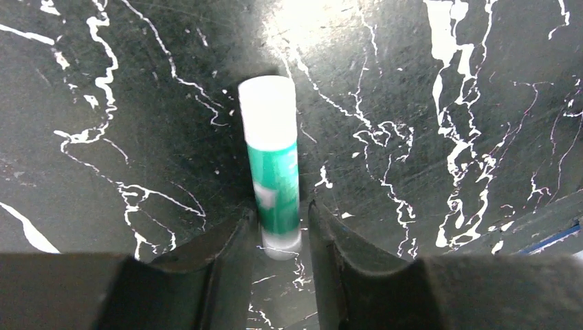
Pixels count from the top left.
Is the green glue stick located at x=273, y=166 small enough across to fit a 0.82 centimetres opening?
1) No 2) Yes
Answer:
1)
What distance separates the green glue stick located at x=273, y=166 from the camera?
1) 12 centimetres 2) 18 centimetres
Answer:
1)
